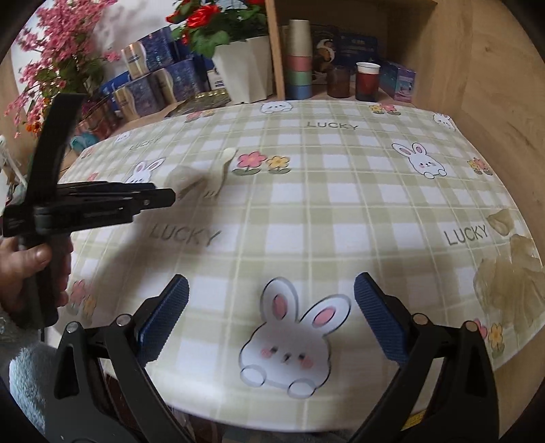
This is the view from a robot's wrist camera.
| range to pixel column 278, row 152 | 12 inches |
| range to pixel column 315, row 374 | 5 inches |
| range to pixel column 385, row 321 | 3 inches |
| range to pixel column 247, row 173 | 11 inches |
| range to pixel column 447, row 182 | 9 inches |
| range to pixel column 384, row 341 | 3 inches |
